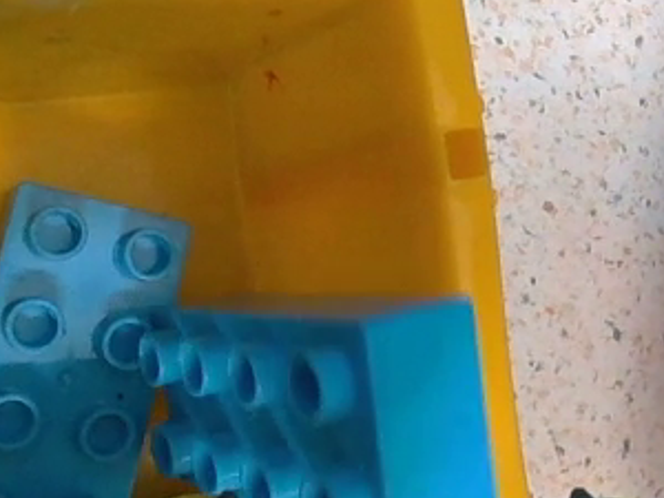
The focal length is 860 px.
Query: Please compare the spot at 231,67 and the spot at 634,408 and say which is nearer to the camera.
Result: The spot at 231,67.
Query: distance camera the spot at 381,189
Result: 137 millimeters.
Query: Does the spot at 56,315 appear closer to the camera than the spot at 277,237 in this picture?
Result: Yes.
